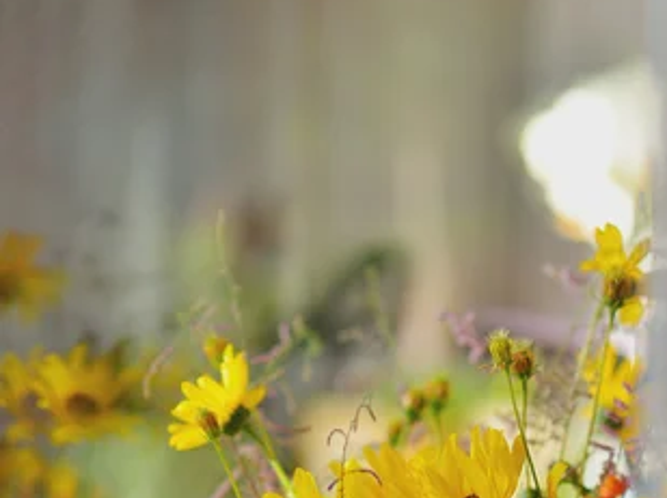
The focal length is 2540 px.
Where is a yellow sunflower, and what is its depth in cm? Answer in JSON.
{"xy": [450, 483], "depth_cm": 121.1}
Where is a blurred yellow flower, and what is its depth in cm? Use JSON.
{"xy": [216, 404], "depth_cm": 126.5}
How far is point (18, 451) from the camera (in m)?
1.47
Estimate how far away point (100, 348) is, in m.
1.52
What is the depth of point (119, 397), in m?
1.50
